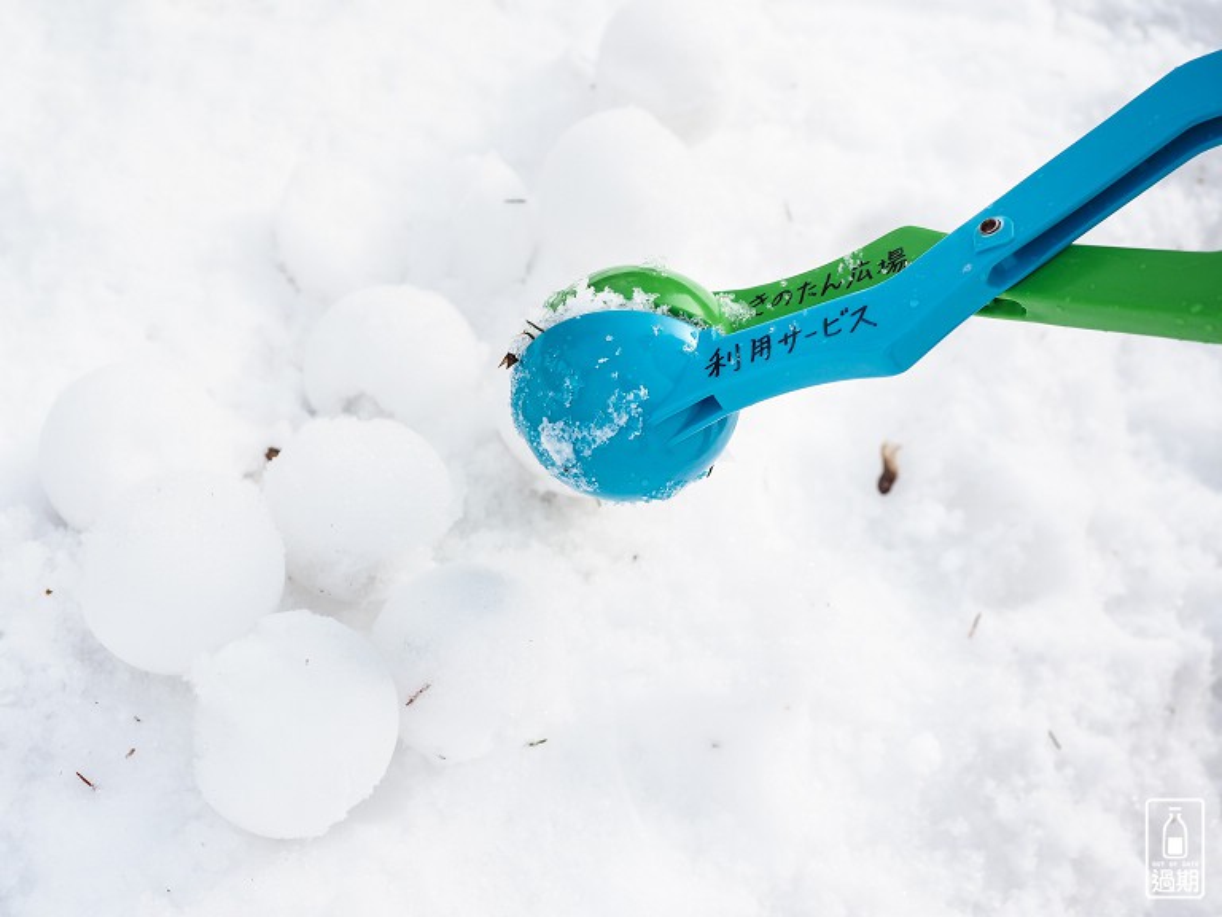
Am I right that the snowball located at (293, 725) is wider than 5 centimetres? Answer yes or no.
Yes.

Looking at this photo, what's the depth of the snowball located at (293, 725)?
The camera is separated from the snowball located at (293, 725) by 52.1 centimetres.

